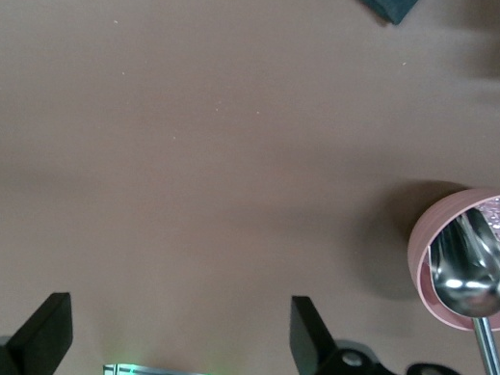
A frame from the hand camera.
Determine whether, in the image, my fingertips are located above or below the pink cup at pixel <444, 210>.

below

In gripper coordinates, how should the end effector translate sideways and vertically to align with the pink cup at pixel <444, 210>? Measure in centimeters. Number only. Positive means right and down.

[31.2, 2.9]

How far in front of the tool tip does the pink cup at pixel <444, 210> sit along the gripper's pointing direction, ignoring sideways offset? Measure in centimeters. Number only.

29.9

